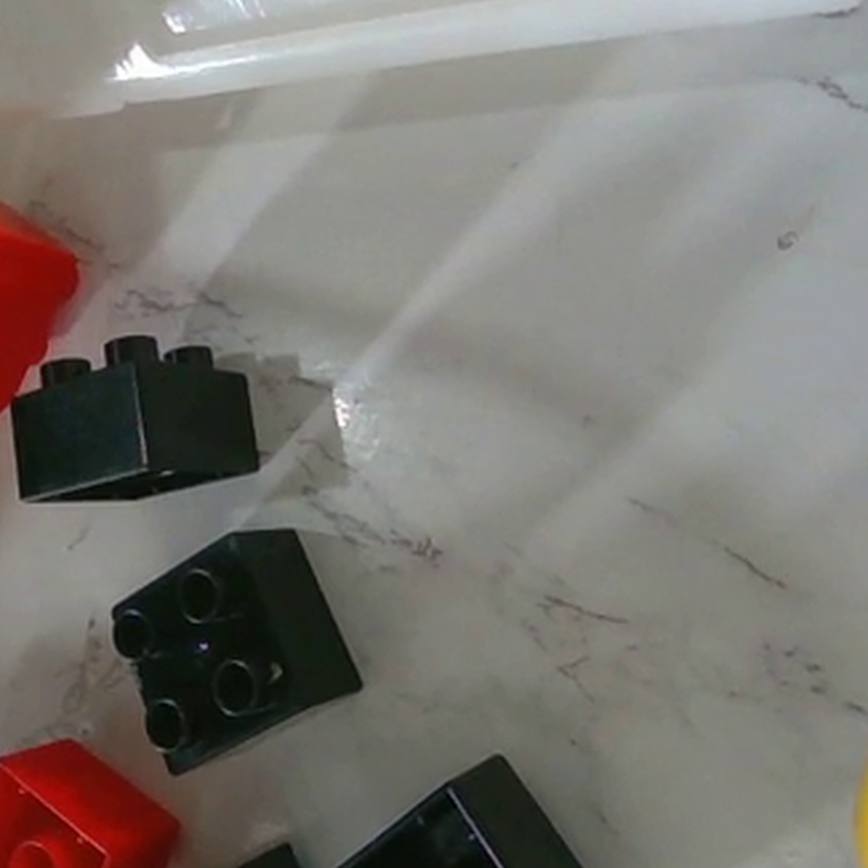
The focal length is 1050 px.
**Question:** From this vantage point, how far off is the studs-up black brick seen at (227, 643)? [m]
**Answer:** Along the camera's viewing axis, the studs-up black brick seen at (227, 643) is 0.17 m out.

**Question:** The studs-up black brick seen at (227, 643): left or right of the hand?
**Answer:** Aligning the TCP with the studs-up black brick seen at (227, 643) requires a shift to the left.

